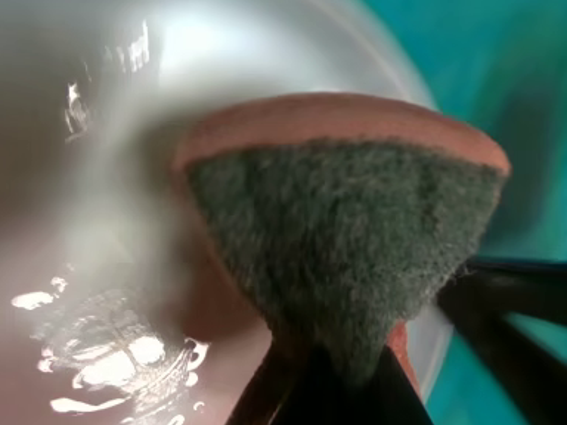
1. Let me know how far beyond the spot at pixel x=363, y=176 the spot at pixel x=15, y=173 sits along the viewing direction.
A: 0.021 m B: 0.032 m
A
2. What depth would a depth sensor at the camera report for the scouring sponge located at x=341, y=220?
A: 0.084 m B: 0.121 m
A
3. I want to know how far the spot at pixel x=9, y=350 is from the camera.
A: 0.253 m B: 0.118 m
B
